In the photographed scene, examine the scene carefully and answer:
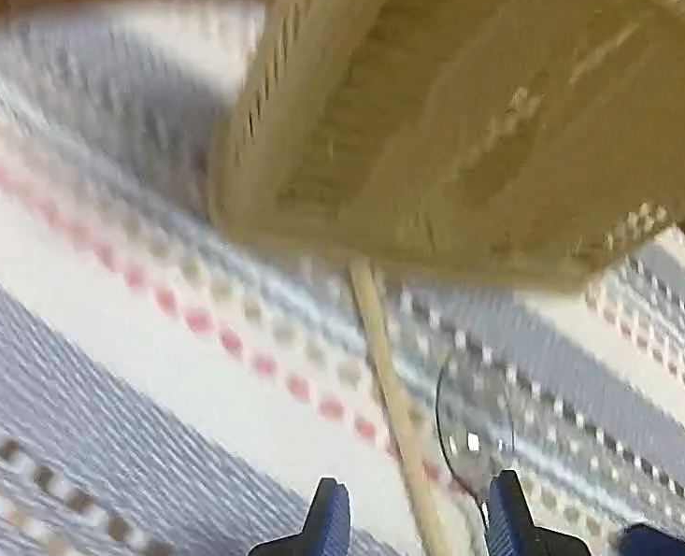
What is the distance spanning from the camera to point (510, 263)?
0.230m

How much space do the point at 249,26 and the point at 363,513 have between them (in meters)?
0.229

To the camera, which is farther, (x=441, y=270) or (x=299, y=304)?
(x=441, y=270)

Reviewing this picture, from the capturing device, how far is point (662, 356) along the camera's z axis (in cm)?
27.3

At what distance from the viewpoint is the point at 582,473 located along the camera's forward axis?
0.210 m

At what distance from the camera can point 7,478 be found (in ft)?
0.435

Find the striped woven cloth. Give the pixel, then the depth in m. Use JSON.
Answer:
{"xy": [3, 333], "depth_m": 0.153}

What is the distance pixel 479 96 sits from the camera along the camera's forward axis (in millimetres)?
151

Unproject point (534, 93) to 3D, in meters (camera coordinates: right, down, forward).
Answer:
(0.052, -0.053, 0.149)

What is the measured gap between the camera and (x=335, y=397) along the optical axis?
0.186 metres

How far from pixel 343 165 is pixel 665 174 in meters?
0.116

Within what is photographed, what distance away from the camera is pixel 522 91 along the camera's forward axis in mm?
148

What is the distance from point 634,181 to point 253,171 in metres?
0.132

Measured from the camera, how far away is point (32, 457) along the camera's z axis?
13.9cm

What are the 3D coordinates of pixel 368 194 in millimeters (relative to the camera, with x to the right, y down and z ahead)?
(8, -27, 187)

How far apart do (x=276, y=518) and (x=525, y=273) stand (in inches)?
5.77

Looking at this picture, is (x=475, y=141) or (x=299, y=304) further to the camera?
(x=299, y=304)
